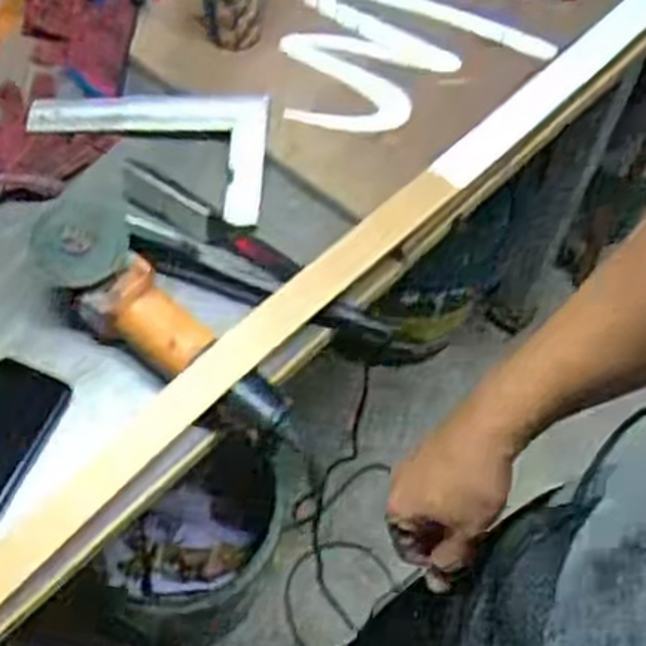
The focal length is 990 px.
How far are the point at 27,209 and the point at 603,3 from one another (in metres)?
0.66

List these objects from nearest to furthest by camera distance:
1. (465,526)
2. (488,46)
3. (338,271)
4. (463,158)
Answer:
(465,526) < (338,271) < (463,158) < (488,46)

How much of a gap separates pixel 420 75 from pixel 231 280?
32.9 centimetres

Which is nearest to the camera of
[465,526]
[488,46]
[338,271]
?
[465,526]

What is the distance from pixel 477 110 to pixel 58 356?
50.7 cm

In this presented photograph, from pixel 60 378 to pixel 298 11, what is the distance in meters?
0.49

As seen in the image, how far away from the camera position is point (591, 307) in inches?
23.00

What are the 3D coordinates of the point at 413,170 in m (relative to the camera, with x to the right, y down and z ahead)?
(0.092, -0.160, 1.076)

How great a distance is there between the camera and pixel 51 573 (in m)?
0.79

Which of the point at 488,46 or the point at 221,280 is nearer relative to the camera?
the point at 221,280

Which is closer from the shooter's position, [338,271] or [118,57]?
[338,271]

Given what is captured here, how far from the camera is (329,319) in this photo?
912 mm

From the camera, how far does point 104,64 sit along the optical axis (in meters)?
1.10

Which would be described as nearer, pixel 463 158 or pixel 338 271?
pixel 338 271

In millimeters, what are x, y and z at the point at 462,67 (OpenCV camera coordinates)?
(142, -265, 1079)

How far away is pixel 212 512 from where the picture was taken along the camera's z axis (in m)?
1.48

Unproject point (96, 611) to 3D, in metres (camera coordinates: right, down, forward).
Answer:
(-0.336, 0.427, 1.413)

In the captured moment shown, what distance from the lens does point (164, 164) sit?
100.3 cm

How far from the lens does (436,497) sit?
65.0 cm

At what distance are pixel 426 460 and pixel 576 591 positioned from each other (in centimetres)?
14.8

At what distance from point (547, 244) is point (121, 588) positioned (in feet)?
2.84

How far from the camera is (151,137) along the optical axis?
1019 millimetres

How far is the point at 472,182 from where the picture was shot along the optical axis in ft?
3.21
